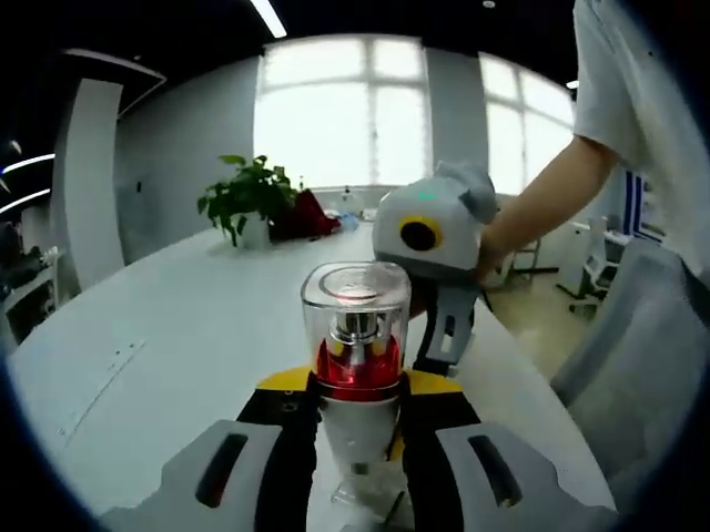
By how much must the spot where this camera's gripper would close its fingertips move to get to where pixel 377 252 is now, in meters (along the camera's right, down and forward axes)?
(0.016, -0.059, 0.047)

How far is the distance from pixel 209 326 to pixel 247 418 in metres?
0.33

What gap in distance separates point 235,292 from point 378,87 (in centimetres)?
241.2

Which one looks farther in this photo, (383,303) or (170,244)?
(170,244)

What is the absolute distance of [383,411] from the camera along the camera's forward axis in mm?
87

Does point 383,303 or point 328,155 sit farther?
point 328,155

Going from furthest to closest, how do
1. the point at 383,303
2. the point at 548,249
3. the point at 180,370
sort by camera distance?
the point at 548,249 > the point at 180,370 > the point at 383,303

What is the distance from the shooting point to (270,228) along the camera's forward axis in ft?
2.96

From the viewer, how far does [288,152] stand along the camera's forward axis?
6.913 ft

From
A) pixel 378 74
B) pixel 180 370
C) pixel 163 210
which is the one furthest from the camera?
pixel 163 210

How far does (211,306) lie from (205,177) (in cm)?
238.4

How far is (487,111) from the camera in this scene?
1.91 metres

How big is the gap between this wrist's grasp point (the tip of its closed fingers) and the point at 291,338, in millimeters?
215

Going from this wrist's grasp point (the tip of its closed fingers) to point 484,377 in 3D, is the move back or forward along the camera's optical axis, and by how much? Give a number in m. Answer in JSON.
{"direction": "forward", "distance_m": 0.098}

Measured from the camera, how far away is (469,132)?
2.01 metres

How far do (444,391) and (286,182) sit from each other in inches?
34.73

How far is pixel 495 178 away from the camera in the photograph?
217.0 cm

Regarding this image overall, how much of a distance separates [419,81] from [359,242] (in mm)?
2219

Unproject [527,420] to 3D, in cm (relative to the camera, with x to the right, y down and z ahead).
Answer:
(16.8, 15.7, 15.0)

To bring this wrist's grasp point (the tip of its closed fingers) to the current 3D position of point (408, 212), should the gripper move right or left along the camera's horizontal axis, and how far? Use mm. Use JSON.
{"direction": "right", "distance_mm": 32}

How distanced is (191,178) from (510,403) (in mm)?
2960

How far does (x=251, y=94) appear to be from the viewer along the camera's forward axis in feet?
5.93

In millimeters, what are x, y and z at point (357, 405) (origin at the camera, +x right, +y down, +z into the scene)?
(-1, 57, 83)

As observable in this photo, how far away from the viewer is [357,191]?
2.24 m

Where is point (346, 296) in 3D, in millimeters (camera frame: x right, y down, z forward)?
(-5, 12, 84)

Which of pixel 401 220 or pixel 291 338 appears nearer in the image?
pixel 401 220

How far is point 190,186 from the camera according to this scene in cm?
203.7
